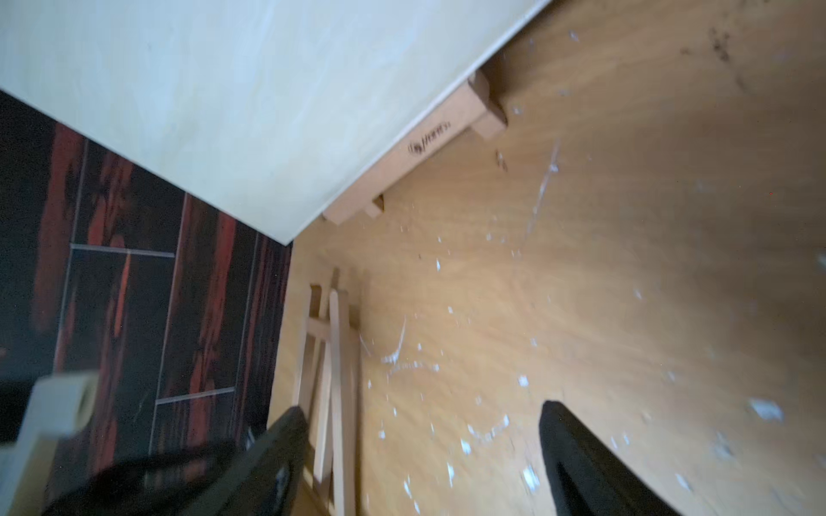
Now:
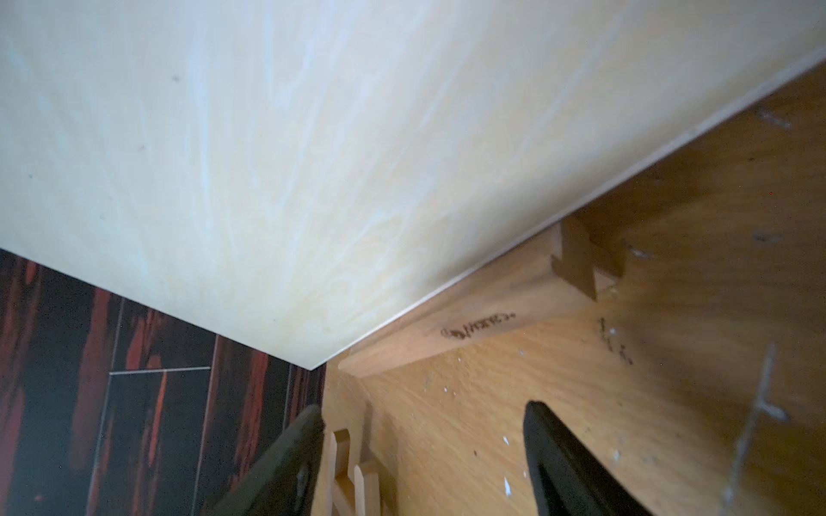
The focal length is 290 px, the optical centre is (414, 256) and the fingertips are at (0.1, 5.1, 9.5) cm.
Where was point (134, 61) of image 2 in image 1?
out of view
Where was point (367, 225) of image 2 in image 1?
[371, 66]
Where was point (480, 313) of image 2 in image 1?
[432, 124]
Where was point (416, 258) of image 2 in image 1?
[397, 98]
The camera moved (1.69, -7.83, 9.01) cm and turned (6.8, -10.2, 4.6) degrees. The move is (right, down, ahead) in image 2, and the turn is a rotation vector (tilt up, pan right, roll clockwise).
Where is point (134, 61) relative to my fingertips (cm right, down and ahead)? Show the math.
In image 1: out of view, so can't triangulate
Depth by eye ≈ 7.6 cm
Right of the camera ≈ -7.4 cm
Down from the camera ≈ -4.8 cm
From the fingertips = (right, down, depth) - fingertips = (-7.4, -4.8, 7.6) - (0.1, 5.1, 9.5) = (-7.5, -9.9, -1.9) cm
Between the fingers? no
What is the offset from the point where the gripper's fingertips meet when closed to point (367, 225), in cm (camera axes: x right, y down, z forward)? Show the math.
In image 1: (371, 66)
Lens distortion: small, but non-square pixels can throw off triangulation
Depth by eye ≈ 11.5 cm
Right of the camera = (x - centre x) * depth / focal length = (367 - 414) * 11.5 / 290 = -1.9 cm
Down from the camera = (y - centre y) * depth / focal length = (225 - 256) * 11.5 / 290 = -1.2 cm
From the fingertips = (right, down, depth) - fingertips = (-1.9, -1.2, 11.5) - (0.1, 5.1, 9.5) = (-2.0, -6.3, 2.0) cm
Between the fingers? no
